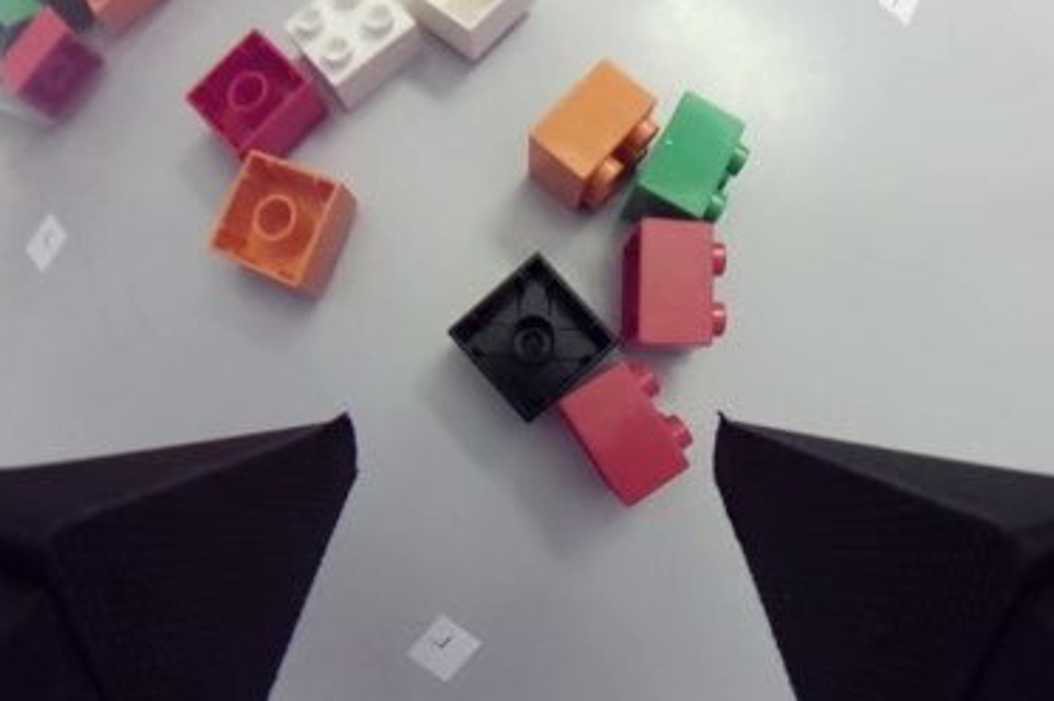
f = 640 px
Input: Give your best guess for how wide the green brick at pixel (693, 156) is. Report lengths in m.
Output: 0.022 m
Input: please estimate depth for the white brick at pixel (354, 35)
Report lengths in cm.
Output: 18.2 cm
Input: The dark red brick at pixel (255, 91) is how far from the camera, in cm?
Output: 18.4 cm
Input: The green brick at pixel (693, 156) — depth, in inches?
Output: 6.4 in
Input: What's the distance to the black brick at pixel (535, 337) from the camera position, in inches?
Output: 6.6 in
